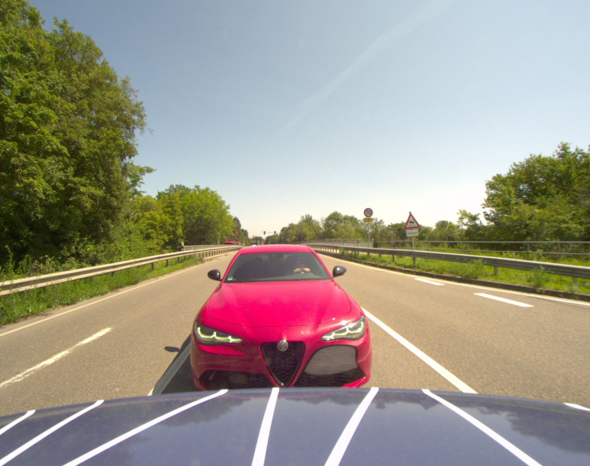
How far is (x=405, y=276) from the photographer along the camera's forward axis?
40.9ft

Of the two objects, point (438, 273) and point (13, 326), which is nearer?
point (13, 326)

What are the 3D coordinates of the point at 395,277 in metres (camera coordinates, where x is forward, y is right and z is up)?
(12.47, 4.14, -1.86)

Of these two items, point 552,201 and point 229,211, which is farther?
point 229,211

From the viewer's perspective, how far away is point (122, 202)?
13.5m

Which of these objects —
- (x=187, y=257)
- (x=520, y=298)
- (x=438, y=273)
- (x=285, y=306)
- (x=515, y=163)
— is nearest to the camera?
(x=285, y=306)

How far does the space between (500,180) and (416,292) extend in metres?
26.9

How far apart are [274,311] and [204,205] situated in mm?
66685

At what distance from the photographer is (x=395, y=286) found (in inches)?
388

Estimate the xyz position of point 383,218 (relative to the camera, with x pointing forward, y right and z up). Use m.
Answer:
(79.69, 22.97, 3.88)

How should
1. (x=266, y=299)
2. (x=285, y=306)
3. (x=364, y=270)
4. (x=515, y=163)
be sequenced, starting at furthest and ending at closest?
(x=515, y=163)
(x=364, y=270)
(x=266, y=299)
(x=285, y=306)

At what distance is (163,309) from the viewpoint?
7088 mm

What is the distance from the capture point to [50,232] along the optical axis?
35.2 ft

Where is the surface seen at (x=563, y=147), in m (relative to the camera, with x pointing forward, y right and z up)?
(28.43, 24.07, 7.61)

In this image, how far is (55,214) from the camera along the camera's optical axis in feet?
35.9

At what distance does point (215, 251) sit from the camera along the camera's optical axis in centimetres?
2972

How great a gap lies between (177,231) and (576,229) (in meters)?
57.3

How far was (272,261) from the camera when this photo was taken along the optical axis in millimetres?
4385

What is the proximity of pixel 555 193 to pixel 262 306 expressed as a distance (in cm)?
3131

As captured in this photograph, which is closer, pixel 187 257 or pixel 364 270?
pixel 364 270

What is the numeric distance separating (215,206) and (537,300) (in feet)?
201

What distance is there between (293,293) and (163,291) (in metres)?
7.49

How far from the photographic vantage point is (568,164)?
26899mm
